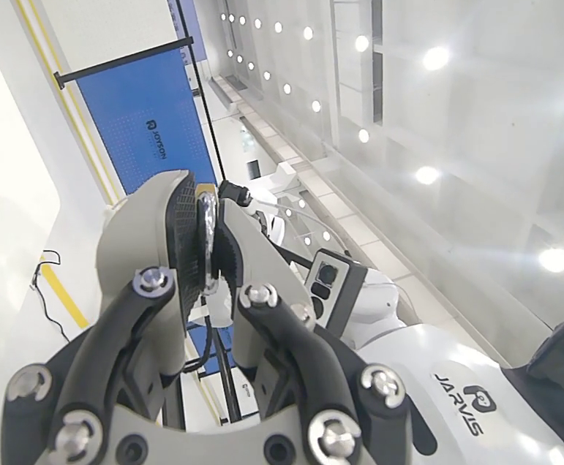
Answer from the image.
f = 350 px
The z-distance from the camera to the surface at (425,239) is 8.89m.
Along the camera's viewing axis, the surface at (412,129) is 8.28m out.
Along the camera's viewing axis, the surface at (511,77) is 6.45m out.
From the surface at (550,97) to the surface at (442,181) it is 2.44m.
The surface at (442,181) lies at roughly 8.09m from the camera.
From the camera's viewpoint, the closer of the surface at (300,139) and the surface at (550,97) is the surface at (550,97).
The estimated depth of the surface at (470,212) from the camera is 7.85m.
